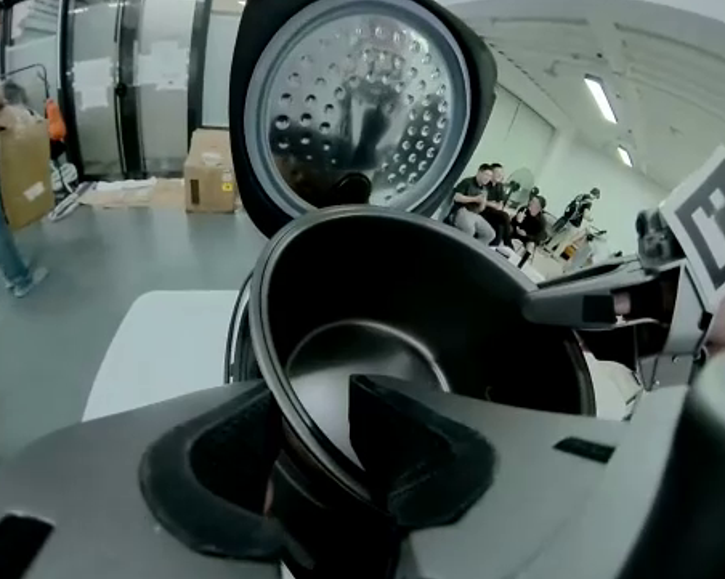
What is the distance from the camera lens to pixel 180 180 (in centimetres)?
215.3

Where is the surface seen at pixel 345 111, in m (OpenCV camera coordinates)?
(-0.009, -0.154, 0.177)

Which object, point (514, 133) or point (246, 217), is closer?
point (246, 217)

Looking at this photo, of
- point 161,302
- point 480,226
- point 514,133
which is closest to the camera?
point 161,302

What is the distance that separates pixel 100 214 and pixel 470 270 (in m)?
2.899

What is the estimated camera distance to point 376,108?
0.186 meters

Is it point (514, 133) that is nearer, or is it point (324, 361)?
point (324, 361)

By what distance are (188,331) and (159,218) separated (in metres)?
2.138

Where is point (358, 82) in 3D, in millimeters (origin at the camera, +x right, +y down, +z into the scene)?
(4, -171, 161)

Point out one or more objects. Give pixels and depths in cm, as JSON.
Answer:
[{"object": "dark inner pot", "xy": [441, 316], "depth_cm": 19.8}, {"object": "lid", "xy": [353, 114], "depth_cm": 18.2}]

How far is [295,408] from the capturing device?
0.088 meters

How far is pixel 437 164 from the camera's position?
0.857 feet

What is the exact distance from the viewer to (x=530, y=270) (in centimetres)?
170.2

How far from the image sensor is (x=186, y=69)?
1.448 meters

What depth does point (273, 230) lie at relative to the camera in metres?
0.218

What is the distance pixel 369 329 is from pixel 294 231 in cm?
10.7

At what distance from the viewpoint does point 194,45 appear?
132.0cm

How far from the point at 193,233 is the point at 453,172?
6.904 feet
